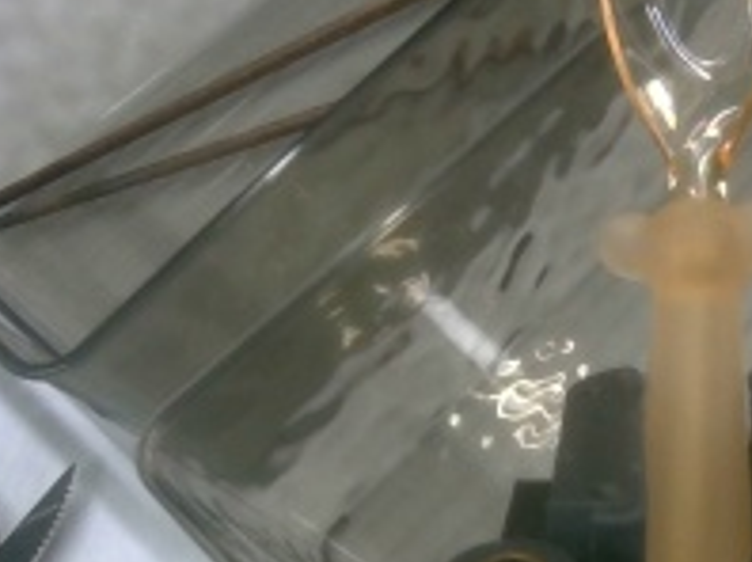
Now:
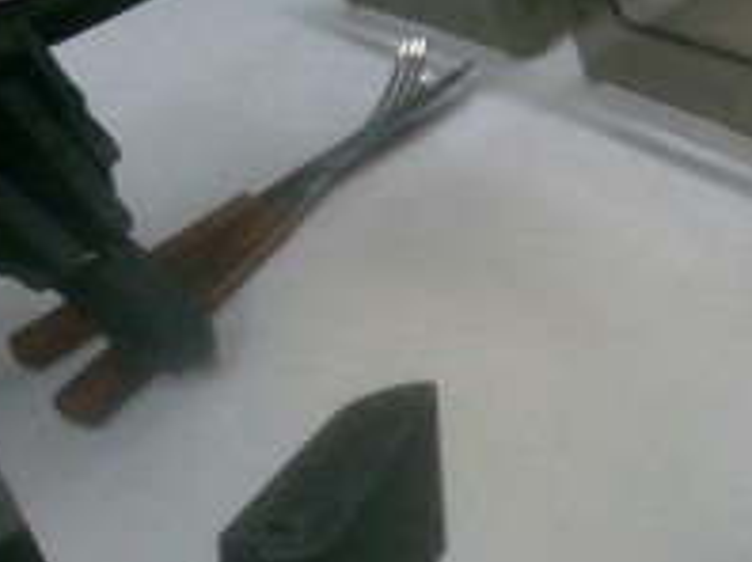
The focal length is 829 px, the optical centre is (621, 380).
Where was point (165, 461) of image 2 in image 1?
out of view
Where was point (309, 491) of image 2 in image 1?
on the gripper
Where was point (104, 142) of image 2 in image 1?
out of view
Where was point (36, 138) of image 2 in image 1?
out of view
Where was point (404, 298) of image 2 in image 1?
out of view
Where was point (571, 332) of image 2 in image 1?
out of view
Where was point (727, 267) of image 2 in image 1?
out of view
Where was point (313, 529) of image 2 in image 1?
on the gripper
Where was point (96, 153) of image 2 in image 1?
out of view
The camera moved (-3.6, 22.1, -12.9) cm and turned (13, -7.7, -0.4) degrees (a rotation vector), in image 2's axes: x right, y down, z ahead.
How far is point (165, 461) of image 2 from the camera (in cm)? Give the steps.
Match in image 1: out of view, so can't triangulate
Depth: about 24.6 cm
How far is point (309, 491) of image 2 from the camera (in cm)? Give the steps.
Match in image 1: it moves with the camera, so can't triangulate
Depth: about 7.4 cm
